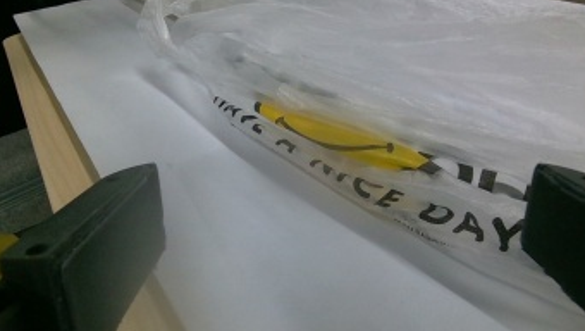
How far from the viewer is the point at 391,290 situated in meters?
0.157

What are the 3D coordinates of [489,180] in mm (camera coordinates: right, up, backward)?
(83, -6, -154)

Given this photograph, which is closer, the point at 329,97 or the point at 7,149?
the point at 329,97

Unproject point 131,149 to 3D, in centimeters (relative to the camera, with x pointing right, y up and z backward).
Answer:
(-10.8, 1.1, -25.5)

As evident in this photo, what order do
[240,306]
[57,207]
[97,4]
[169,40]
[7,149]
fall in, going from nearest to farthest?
[240,306], [57,207], [169,40], [97,4], [7,149]

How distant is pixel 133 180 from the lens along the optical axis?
0.272ft

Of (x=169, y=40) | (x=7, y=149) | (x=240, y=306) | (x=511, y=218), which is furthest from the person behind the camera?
(x=7, y=149)

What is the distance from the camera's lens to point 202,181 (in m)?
0.222

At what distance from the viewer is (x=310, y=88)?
0.197 m

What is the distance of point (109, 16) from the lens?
0.488 meters

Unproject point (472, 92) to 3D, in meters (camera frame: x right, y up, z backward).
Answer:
(0.130, 0.053, -0.263)

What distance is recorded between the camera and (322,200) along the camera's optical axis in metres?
0.201

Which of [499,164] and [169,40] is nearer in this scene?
[499,164]

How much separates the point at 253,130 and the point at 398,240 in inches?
4.14

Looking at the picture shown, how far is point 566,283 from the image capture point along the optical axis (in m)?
0.077

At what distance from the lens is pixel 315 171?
199mm

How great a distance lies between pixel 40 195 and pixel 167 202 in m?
1.317

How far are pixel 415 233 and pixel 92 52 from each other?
14.92 inches

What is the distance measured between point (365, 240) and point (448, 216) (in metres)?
0.041

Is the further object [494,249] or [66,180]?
[66,180]

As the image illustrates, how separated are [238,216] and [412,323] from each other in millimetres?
98

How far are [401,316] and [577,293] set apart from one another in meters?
0.082

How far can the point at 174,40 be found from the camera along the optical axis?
297mm
